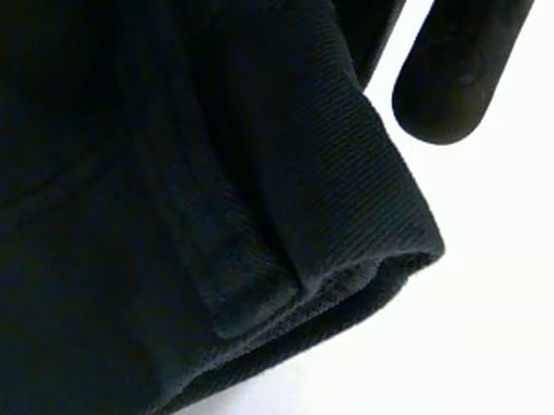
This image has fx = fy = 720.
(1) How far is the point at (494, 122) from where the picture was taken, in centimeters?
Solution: 35.9 cm
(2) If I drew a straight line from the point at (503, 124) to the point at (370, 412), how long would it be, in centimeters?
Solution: 19.1 cm
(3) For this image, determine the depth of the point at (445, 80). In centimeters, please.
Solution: 11.6 cm
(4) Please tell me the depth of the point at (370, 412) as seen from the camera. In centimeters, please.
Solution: 22.7 cm
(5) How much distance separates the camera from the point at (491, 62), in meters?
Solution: 0.117 m
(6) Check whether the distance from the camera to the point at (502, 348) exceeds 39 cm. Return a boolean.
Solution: false
